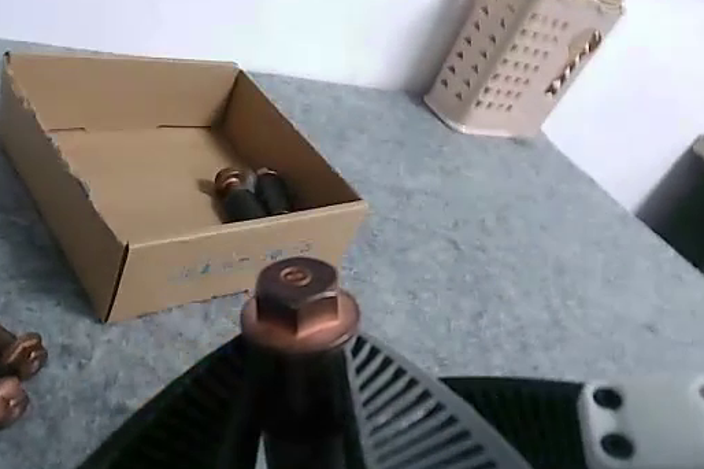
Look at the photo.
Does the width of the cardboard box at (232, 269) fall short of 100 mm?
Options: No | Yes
No
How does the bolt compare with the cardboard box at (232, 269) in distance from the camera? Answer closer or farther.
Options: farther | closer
closer
